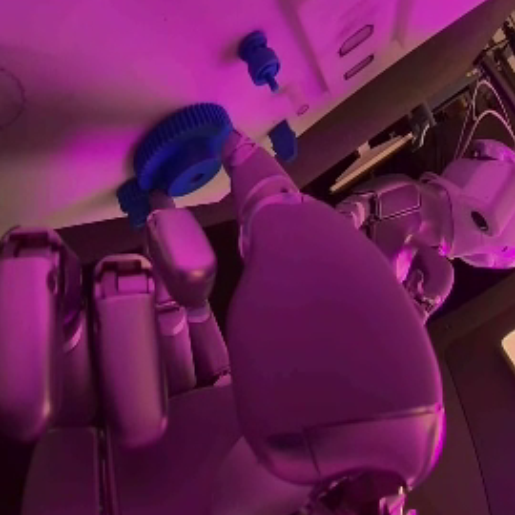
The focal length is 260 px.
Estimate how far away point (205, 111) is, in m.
0.13
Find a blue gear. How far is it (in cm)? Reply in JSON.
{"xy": [182, 153], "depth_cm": 13.4}
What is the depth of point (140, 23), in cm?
7.0
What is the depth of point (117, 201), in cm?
16.7
